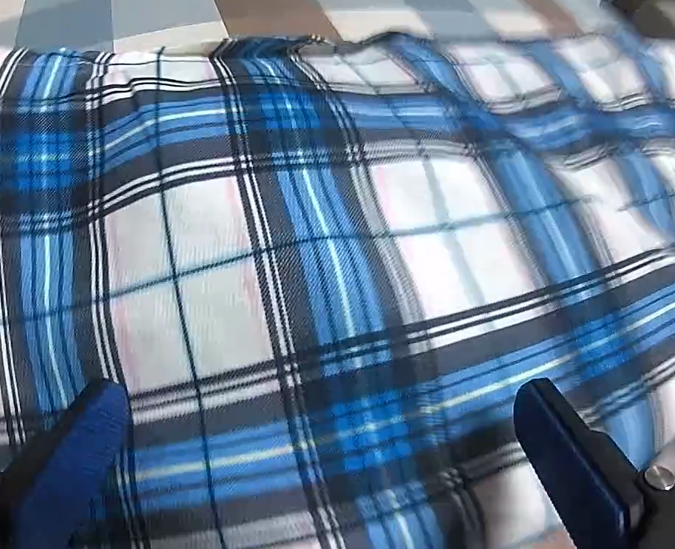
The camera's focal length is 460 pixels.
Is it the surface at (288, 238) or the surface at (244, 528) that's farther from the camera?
The surface at (288, 238).
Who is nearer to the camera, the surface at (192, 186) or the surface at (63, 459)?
The surface at (63, 459).
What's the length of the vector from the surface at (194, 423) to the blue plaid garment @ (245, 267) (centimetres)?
4.3 cm.
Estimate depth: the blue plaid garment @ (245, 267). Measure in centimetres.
11.9 cm.
